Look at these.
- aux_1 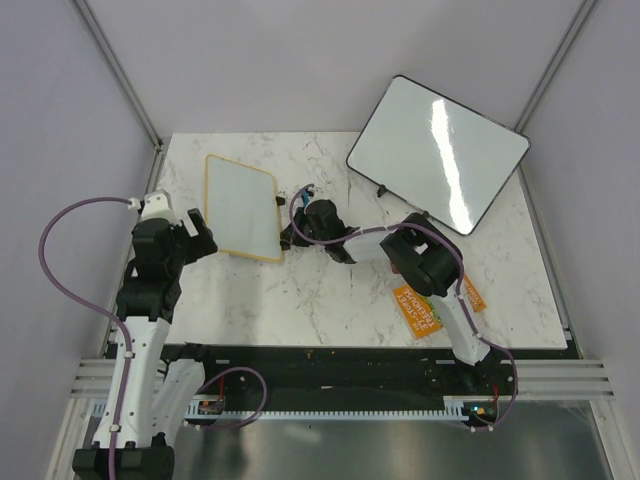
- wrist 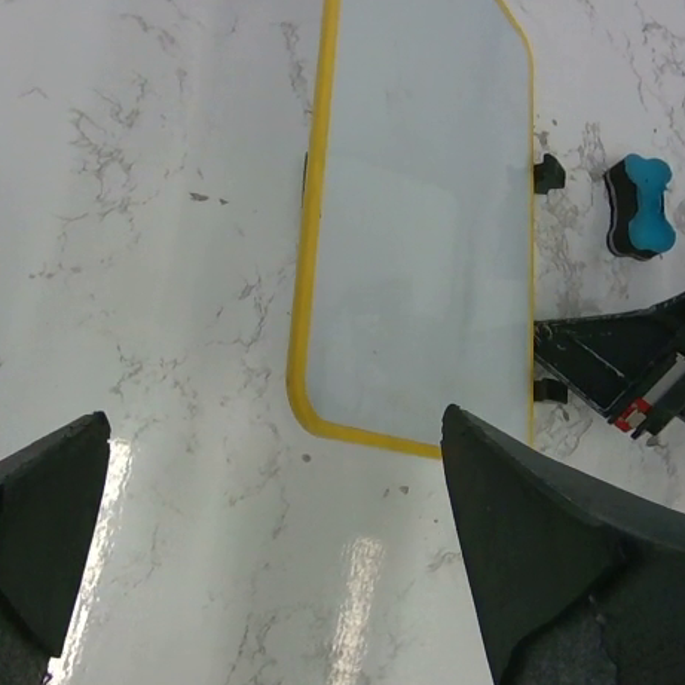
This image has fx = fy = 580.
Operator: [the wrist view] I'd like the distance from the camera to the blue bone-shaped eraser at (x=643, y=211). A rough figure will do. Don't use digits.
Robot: forty centimetres
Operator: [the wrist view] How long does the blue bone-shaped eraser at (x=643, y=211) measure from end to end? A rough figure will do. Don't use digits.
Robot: eight centimetres
